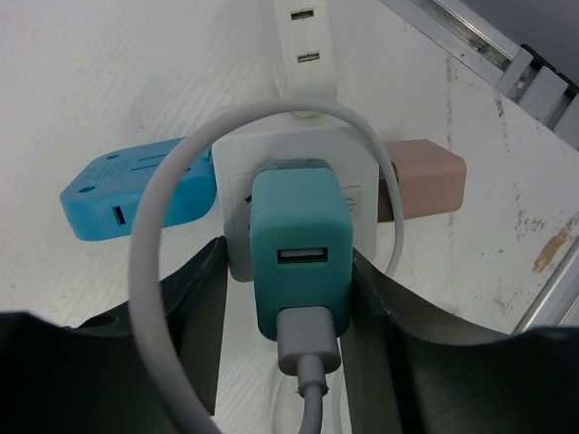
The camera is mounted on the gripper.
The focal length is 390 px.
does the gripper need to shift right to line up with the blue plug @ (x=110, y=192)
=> Nope.
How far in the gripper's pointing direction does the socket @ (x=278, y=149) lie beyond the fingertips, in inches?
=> It's 0.6 in.
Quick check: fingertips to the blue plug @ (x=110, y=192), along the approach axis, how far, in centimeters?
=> 0.9 cm in the pointing direction.
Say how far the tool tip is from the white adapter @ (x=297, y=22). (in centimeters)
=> 8.1 cm.
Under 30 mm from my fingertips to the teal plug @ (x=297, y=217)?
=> Nope.
